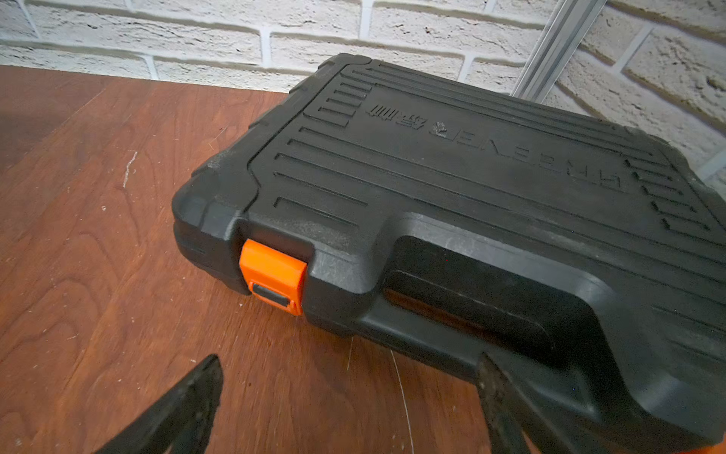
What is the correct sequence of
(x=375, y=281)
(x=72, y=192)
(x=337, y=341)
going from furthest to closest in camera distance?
(x=72, y=192)
(x=337, y=341)
(x=375, y=281)

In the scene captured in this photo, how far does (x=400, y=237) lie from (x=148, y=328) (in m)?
0.167

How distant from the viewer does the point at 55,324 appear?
0.158 metres

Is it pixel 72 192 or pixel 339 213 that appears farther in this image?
pixel 72 192

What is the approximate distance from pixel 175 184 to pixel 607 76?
19.92 inches

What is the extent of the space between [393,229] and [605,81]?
0.383 metres

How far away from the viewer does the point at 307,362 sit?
0.523 ft

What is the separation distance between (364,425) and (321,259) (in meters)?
0.097

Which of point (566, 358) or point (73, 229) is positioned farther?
point (73, 229)

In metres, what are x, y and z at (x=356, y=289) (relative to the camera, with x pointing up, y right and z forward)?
(-0.028, 0.003, 0.115)

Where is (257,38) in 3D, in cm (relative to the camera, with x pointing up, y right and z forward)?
(23.1, -12.4, 34.2)

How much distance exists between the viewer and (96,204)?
0.217 meters

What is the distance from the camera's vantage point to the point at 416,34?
354 millimetres

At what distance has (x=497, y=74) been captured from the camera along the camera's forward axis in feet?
1.287

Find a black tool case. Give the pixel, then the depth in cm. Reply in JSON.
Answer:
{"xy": [471, 188], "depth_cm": 16.4}

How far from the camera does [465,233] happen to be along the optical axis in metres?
0.140

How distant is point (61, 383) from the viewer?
0.141 metres

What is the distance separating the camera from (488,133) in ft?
0.693
